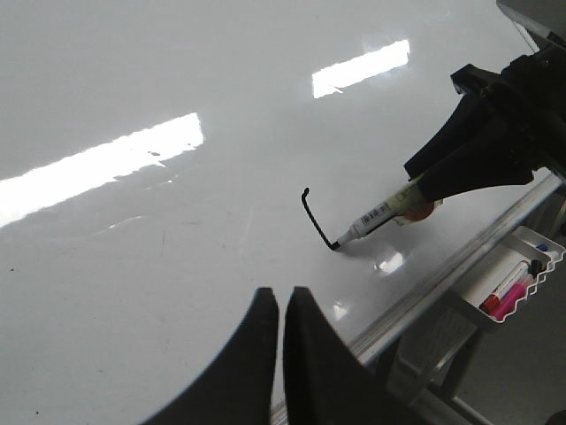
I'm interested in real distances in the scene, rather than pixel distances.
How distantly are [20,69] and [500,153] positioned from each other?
0.308m

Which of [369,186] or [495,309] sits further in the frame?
[495,309]

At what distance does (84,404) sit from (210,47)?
0.869 ft

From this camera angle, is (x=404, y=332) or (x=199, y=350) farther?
(x=404, y=332)

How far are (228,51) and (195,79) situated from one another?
4.8cm

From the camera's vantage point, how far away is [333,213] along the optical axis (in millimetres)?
344

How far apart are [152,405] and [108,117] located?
0.177 m

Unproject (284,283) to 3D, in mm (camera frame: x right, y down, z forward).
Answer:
(1, 60, 295)

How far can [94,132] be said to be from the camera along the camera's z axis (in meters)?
0.277

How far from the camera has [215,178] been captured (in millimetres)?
305

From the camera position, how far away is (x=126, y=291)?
0.820 ft

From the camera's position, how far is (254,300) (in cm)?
10.2

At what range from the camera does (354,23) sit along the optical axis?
473mm

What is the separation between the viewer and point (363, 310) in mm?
321

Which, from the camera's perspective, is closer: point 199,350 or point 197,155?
point 199,350

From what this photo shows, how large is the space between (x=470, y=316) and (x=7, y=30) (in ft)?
1.912

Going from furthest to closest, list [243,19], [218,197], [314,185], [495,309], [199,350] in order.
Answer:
[495,309], [243,19], [314,185], [218,197], [199,350]

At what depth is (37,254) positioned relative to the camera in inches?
9.19

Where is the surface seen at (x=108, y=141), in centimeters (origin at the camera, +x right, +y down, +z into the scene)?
(-11.2, -3.4, 28.0)

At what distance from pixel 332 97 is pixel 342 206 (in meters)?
0.112

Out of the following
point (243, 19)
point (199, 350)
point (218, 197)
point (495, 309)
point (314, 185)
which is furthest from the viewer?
point (495, 309)

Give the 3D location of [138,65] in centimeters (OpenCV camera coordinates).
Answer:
(-10.4, -9.2, 31.4)

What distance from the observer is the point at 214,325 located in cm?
26.8
